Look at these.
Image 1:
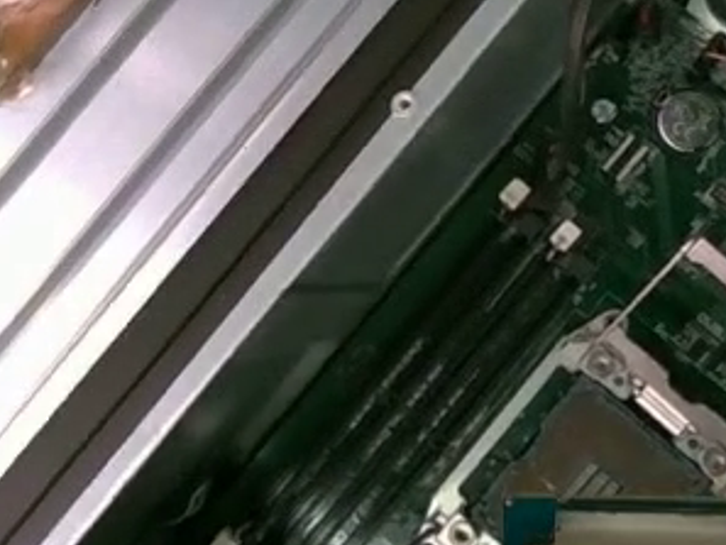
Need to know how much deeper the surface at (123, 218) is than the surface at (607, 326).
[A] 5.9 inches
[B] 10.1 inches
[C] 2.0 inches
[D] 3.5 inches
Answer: D
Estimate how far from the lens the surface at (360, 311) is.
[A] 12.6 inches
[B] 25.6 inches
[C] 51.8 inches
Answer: A
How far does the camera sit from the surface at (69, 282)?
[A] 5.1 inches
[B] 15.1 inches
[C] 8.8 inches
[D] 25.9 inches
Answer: B
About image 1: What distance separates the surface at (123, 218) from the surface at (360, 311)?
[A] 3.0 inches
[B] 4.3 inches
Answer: B
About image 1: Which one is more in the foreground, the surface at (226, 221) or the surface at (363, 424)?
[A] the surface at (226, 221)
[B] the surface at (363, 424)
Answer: A
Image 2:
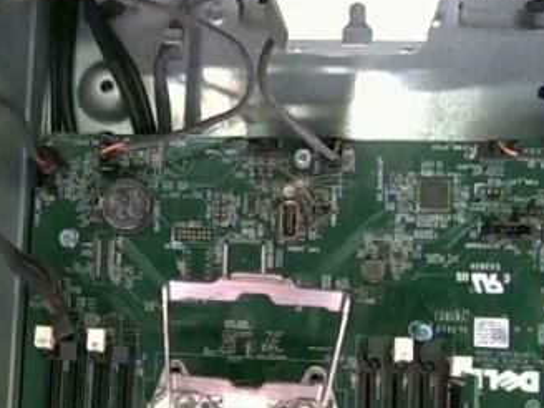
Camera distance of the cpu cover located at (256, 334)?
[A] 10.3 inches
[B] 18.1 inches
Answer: A
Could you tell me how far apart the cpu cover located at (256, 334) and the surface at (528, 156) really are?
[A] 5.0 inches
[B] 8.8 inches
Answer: A
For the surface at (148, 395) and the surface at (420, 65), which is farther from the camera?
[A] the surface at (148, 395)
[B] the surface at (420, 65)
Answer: B
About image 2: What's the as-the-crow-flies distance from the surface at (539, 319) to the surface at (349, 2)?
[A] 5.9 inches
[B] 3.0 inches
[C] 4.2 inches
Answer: A
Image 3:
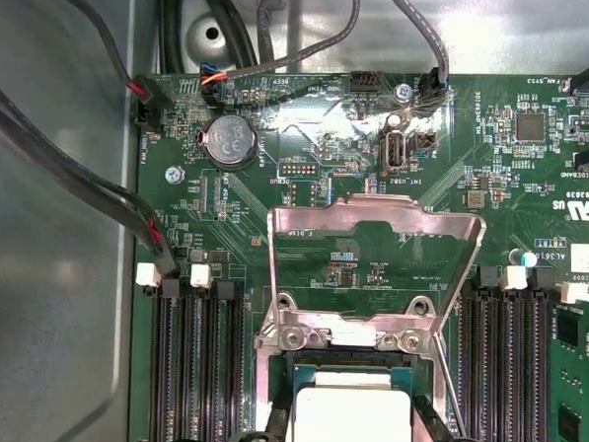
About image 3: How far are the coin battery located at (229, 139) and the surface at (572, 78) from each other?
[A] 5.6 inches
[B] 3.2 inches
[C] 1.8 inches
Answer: A
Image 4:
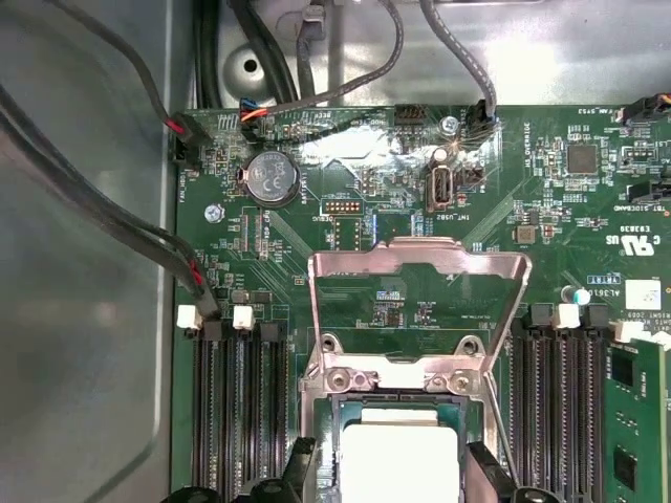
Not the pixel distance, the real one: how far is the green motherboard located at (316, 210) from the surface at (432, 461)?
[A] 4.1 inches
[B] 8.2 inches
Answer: A
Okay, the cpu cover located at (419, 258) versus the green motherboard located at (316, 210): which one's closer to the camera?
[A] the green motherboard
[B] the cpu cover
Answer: B
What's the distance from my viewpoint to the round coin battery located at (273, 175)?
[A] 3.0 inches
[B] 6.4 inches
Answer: B
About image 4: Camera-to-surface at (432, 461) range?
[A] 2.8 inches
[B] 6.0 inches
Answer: B
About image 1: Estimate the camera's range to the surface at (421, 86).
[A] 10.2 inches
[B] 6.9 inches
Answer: B
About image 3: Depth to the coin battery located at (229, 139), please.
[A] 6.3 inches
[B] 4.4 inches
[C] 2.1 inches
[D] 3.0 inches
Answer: A
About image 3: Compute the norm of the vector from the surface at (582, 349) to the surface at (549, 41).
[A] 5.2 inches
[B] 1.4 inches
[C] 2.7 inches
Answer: A
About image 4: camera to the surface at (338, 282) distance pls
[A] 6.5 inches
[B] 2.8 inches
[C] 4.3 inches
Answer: A
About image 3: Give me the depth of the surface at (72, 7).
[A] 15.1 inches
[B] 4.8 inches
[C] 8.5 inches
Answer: B
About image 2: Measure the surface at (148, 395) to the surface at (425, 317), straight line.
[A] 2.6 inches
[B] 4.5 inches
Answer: B
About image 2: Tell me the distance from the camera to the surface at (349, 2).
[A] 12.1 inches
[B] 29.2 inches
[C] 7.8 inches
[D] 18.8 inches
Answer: C
